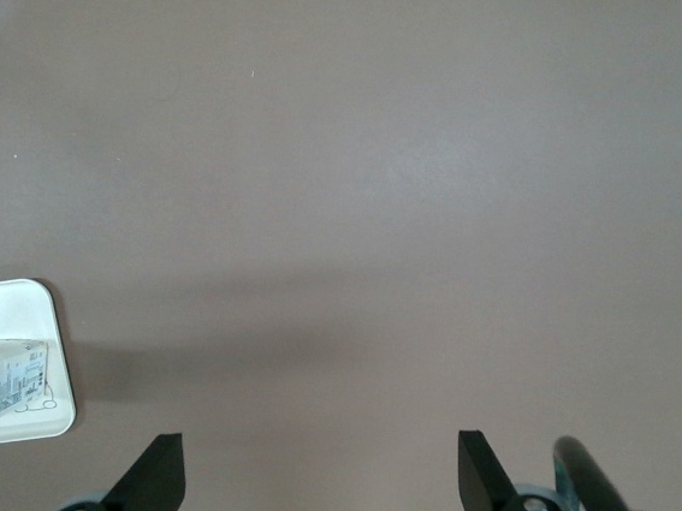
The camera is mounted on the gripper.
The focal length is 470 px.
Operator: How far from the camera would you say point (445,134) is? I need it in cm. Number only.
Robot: 59.0
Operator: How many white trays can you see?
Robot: There is one white tray.
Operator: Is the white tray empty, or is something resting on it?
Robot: Something is resting on it
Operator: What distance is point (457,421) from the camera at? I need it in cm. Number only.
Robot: 62.7
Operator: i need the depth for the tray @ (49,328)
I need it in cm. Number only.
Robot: 62.9
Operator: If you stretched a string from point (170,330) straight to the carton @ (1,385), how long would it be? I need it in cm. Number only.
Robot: 19.6
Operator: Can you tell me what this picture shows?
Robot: A mostly bare greyish-brown surface with a white tray holding a small printed package at the left edge, and dark gripper parts poking in along the bottom.
